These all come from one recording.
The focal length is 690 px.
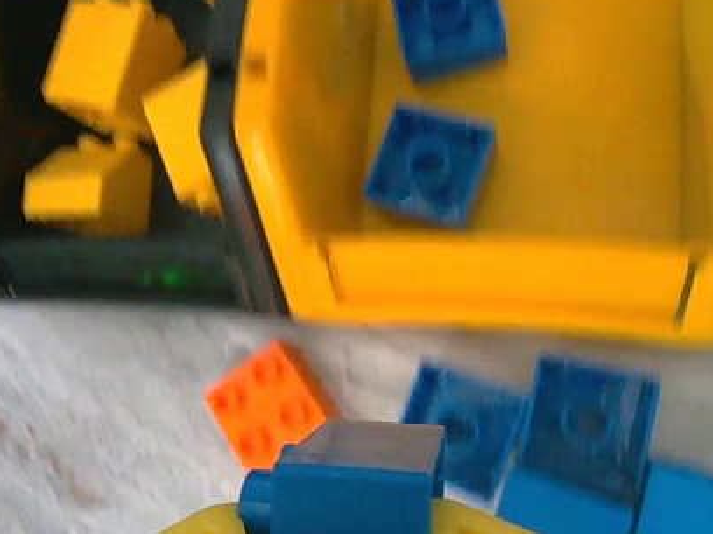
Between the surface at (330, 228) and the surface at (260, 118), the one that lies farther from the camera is the surface at (330, 228).
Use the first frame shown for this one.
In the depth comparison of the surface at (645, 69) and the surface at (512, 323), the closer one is the surface at (512, 323).
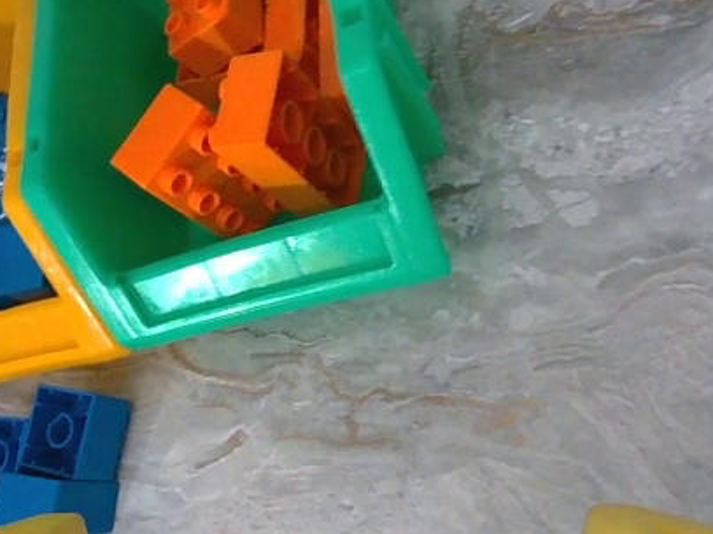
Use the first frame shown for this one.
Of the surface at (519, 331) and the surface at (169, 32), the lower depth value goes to the surface at (519, 331).
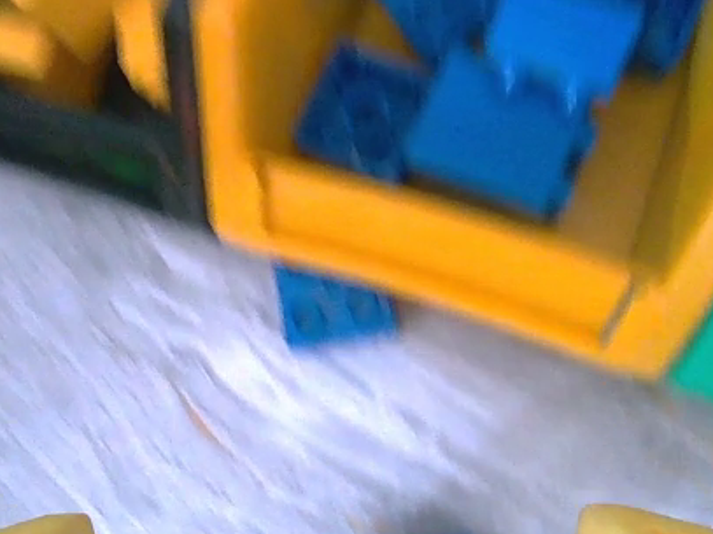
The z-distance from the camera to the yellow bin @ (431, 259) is 17 cm.
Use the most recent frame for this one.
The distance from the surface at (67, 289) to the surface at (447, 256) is 13 cm.
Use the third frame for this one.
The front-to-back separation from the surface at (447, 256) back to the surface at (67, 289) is 6 cm.
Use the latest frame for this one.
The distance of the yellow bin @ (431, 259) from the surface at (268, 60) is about 6 cm.
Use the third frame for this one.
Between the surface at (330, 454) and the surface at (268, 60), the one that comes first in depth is the surface at (268, 60).
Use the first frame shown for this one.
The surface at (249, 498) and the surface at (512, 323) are 12 cm apart.
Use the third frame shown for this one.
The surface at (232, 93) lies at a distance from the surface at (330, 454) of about 11 cm.
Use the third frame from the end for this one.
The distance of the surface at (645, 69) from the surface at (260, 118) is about 13 cm.
